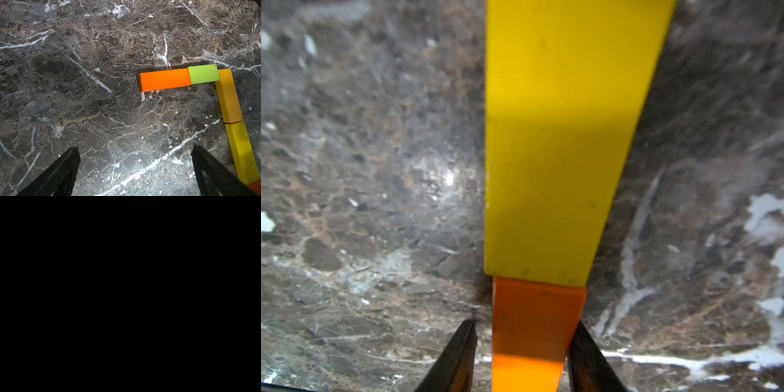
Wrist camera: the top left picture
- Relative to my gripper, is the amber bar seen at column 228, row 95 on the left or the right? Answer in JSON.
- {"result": "right"}
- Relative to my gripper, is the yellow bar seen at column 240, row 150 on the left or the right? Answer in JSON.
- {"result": "right"}
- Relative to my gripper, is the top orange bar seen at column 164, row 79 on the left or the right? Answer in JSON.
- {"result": "right"}
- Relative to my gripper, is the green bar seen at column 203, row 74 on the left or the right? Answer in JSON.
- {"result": "right"}
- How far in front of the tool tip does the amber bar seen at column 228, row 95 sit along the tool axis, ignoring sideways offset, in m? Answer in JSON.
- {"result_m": 0.130}
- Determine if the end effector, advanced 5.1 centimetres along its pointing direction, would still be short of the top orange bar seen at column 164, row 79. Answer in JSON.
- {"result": true}
